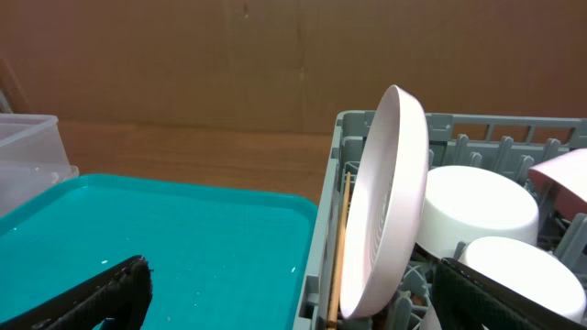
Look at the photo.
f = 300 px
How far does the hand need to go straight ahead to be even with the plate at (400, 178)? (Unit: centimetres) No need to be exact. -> 5
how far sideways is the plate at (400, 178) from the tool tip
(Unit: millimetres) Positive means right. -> 51
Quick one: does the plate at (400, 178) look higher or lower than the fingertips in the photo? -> higher
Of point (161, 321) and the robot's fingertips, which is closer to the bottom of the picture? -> point (161, 321)
